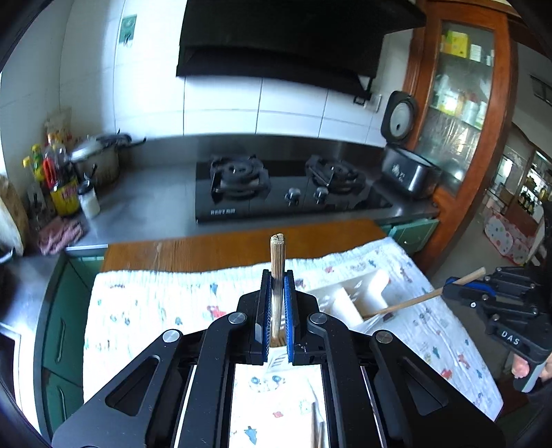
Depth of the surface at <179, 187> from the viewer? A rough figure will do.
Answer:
68 centimetres or so.
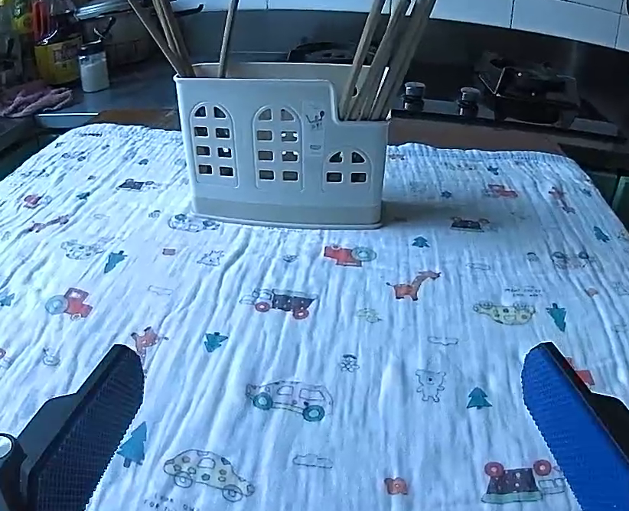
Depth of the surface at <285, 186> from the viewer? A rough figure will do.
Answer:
43 centimetres or so.
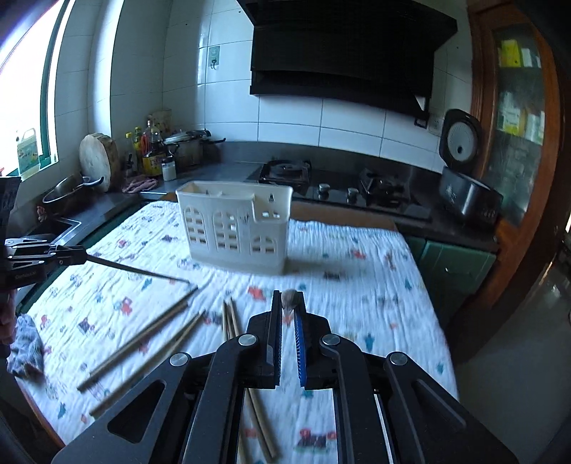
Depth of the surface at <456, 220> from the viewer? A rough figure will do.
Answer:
73 centimetres or so.
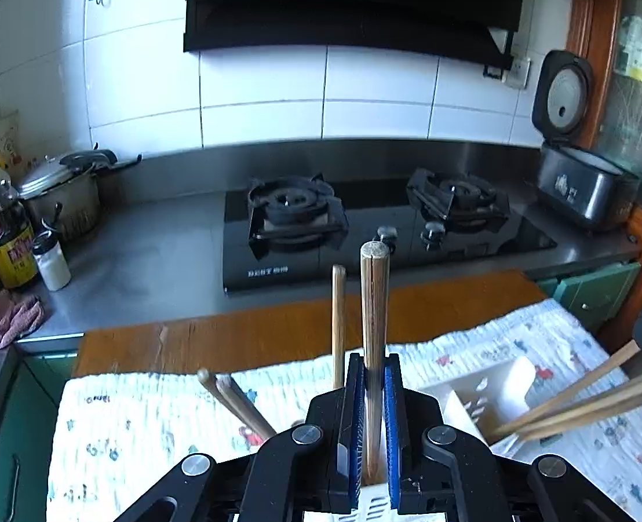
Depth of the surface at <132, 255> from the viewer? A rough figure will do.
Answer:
68 centimetres or so.
